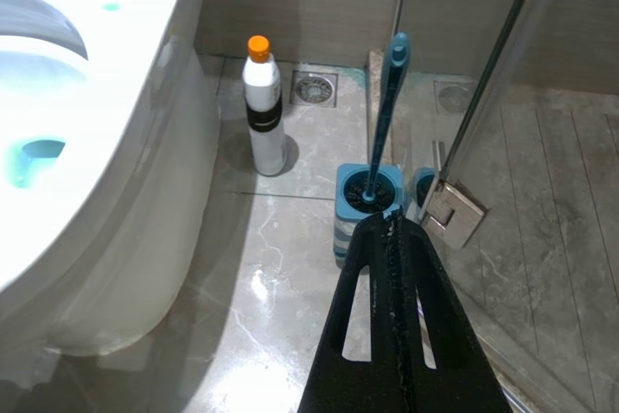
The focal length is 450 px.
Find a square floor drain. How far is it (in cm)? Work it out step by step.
Position in the image: (312, 91)
Edges: (291, 87), (335, 90)
Apparent size = √((335 - 291)² + (90 - 87)²) = 44 px
Real size ≈ 9.5 cm
Depth = focal length × real size / apparent size = 450 × 9.5 / 44 = 97.2 cm
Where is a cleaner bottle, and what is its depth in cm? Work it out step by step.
Position in the image: (260, 68)
Edges: (246, 107), (281, 103)
Apparent size = √((281 - 246)² + (107 - 103)²) = 35 px
Real size ≈ 5.5 cm
Depth = focal length × real size / apparent size = 450 × 5.5 / 35 = 70.7 cm
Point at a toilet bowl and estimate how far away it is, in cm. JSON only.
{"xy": [59, 113], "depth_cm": 55.8}
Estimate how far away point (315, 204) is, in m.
0.830
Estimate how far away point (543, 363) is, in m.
0.705
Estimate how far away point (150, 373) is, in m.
0.682
